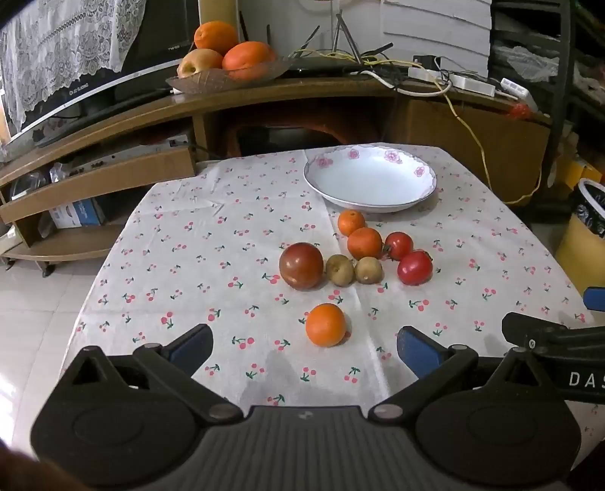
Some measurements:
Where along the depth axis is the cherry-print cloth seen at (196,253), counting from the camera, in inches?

12.2 inches

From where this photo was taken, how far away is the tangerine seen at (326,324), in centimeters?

20.6 centimeters

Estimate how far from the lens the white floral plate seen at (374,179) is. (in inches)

15.5 inches

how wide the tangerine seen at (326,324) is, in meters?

0.031 meters

